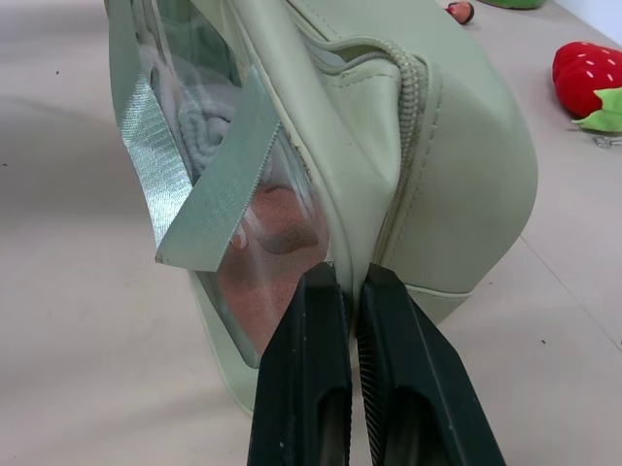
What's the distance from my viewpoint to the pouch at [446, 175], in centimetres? Roughly 9.9 centimetres.
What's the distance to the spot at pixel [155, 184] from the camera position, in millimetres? Roughly 175 millimetres from the viewpoint.
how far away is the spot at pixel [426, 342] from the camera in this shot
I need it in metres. 0.068 metres, roughly.
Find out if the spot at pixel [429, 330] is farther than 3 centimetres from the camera Yes
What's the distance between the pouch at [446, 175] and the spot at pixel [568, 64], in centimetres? The distance is about 39.8 centimetres.
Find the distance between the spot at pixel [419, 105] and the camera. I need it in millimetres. Roughly 87 millimetres.
